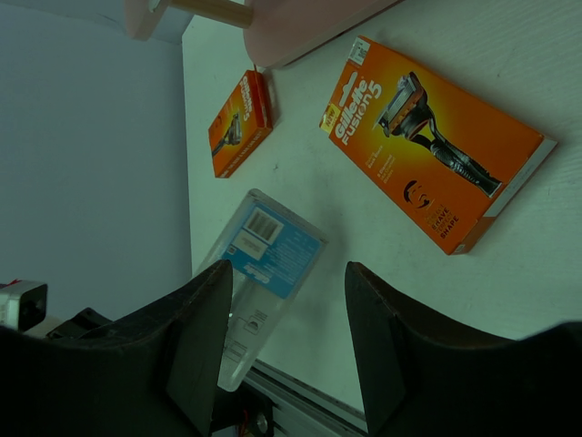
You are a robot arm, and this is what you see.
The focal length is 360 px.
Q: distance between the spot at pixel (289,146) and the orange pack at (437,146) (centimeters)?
about 24.4 centimeters

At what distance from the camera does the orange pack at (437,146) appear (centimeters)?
about 26.5 centimeters

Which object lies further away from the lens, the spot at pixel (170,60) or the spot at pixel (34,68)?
the spot at pixel (170,60)

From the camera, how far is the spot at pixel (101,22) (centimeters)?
about 79.6 centimeters

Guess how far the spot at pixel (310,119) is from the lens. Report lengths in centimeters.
about 43.9 centimeters

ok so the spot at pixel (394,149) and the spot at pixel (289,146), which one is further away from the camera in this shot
the spot at pixel (289,146)

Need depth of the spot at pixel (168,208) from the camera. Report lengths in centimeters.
about 85.9 centimeters

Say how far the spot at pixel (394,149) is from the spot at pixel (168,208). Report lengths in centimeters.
about 67.7 centimeters

